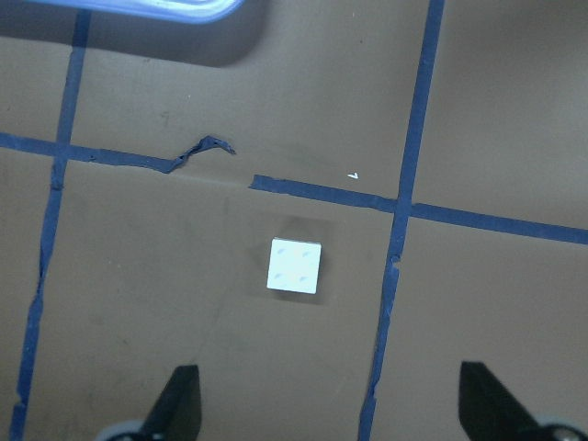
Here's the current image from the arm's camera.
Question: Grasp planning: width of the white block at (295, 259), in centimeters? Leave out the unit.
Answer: 3.2

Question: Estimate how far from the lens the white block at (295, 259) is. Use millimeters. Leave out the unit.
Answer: 275

